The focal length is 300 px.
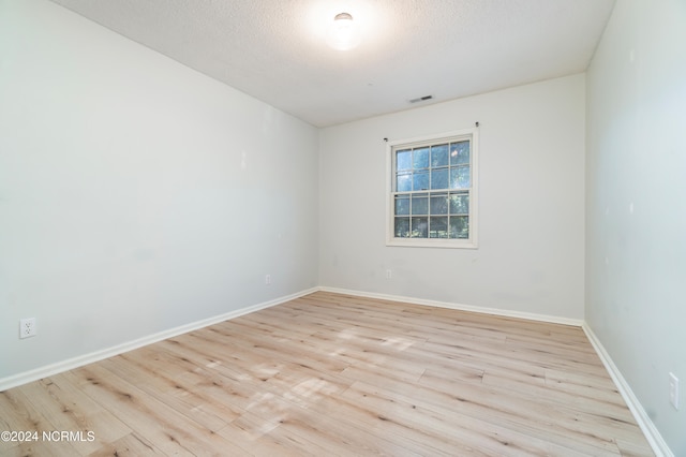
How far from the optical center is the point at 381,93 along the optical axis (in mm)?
3590

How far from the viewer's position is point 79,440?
141cm

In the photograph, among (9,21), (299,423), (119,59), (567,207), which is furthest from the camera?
(567,207)

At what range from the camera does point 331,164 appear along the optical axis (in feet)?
15.6

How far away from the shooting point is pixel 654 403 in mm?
1414

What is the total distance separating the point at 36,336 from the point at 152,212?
1156 mm

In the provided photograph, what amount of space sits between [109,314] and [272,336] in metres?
1.33

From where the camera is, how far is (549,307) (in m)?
3.22

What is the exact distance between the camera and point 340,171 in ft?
15.3

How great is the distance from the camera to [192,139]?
3010mm

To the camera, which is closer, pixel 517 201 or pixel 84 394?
pixel 84 394

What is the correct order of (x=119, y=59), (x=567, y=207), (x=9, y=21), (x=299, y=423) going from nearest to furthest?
(x=299, y=423) → (x=9, y=21) → (x=119, y=59) → (x=567, y=207)

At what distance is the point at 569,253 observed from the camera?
10.3 ft

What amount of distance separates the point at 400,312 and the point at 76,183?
330 centimetres

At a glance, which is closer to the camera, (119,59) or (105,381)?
(105,381)

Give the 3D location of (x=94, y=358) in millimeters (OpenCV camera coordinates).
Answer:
(-1903, 999, 2270)

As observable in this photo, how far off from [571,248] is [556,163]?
3.02 feet

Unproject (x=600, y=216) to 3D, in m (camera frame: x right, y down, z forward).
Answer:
(2.14, -0.10, 2.46)

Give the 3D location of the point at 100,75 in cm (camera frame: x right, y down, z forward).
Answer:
(-193, -121, 235)

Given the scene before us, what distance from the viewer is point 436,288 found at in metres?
3.86

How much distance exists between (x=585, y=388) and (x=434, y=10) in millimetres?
2790

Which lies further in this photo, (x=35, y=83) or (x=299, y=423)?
(x=35, y=83)

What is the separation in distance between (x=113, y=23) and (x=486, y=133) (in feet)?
12.4
